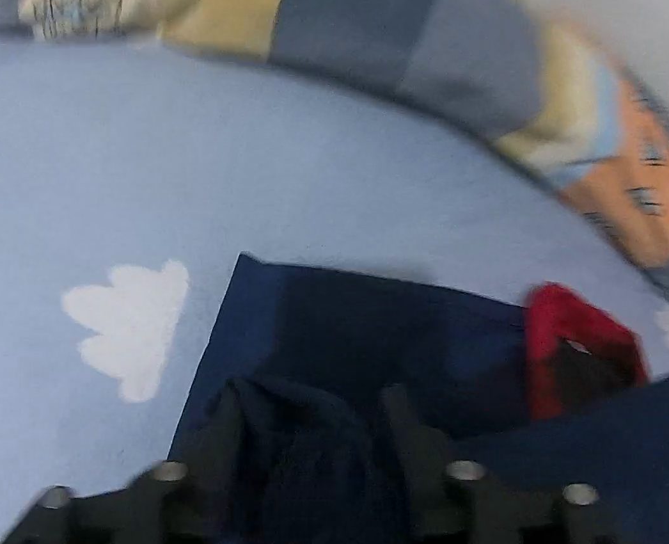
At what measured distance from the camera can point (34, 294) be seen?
0.182 m

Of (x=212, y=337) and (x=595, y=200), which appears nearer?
(x=212, y=337)

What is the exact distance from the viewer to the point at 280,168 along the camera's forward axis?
0.888 ft

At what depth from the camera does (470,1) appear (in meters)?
0.251

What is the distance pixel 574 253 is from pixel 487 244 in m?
0.120

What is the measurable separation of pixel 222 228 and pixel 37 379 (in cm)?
14.5

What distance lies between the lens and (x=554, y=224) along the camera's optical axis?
344 millimetres

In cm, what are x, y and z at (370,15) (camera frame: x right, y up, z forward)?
(2.8, 18.3, 23.8)

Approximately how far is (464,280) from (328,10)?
219mm

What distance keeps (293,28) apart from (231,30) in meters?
0.049

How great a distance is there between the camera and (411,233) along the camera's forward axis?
11.04 inches

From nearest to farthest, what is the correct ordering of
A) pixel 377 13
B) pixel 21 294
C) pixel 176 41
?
pixel 21 294 → pixel 377 13 → pixel 176 41

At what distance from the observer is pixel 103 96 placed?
25.7cm

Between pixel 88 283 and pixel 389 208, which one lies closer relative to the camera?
pixel 88 283

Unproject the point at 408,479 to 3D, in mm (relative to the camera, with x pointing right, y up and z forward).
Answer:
(16, -43, 73)

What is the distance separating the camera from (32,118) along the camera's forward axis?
230 mm

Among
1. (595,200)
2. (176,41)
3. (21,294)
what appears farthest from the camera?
(595,200)

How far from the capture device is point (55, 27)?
0.234 m

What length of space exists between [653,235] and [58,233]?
512 millimetres

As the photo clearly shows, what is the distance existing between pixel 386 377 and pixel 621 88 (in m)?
0.374

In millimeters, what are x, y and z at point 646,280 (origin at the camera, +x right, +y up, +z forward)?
(388, -4, 375)

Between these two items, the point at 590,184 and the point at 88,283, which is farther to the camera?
the point at 590,184

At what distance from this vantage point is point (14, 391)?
6.13 inches
